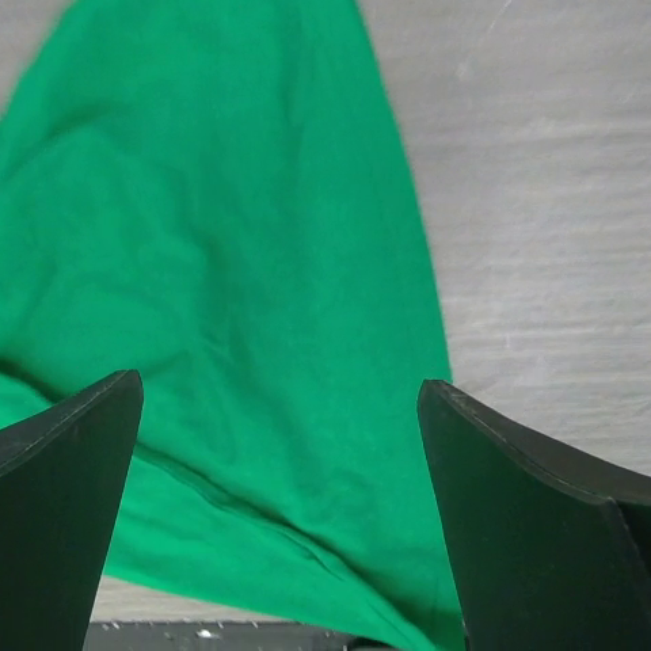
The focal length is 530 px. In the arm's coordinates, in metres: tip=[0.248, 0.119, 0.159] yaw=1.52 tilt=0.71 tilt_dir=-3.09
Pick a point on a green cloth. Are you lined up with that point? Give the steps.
Green cloth: at (183, 209)
Going straight down, the gripper lands at: (306, 312)
Gap right in the picture ≈ -0.063 m
Gap up in the picture ≈ 0.055 m
Picture right, in the arm's axes = (cos(yaw), sin(yaw)) = (cos(1.52), sin(1.52)) = (0.051, 0.999)
Picture up, in the arm's axes = (-sin(yaw), cos(yaw)) = (-0.999, 0.051)
Move = gap right × picture right + gap up × picture up = -0.063 × (0.051, 0.999) + 0.055 × (-0.999, 0.051) = (-0.058, -0.060) m
Target = tip + move = (0.248, 0.119) + (-0.058, -0.060) = (0.190, 0.059) m
Distance to move = √((-0.058)² + (-0.060)²) = 0.083 m
Lined up (within 0.02 m)? 0.083 ≥ 0.02, so no
